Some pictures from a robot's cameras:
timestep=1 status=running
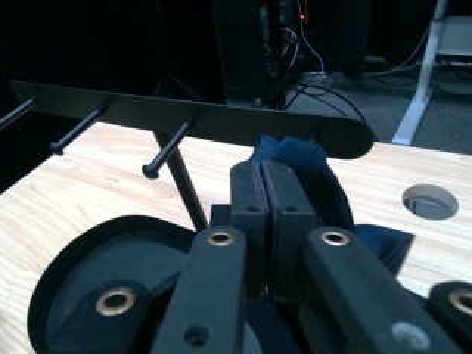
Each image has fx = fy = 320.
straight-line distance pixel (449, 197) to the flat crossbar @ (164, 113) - 1.0 feet.
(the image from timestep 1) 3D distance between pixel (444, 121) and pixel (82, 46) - 5.0 feet.
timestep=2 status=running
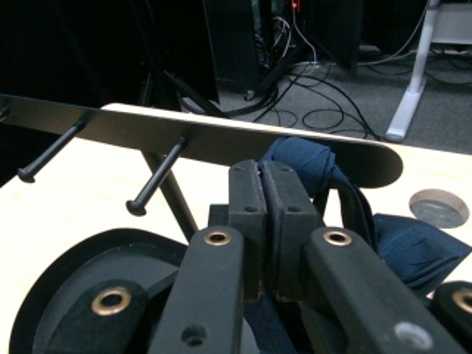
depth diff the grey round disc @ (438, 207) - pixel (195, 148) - 0.6 feet.
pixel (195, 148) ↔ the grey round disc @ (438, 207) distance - 0.9 feet.
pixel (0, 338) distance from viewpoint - 1.0 feet.
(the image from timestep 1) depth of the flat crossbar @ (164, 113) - 0.6 feet.
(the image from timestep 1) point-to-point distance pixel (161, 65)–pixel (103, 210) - 3.8 feet.
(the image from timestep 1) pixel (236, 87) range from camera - 5.8 feet.
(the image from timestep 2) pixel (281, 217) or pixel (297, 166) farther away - Pixel (297, 166).
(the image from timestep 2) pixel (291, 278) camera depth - 0.3 feet.
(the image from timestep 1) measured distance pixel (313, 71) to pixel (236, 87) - 1.7 feet.
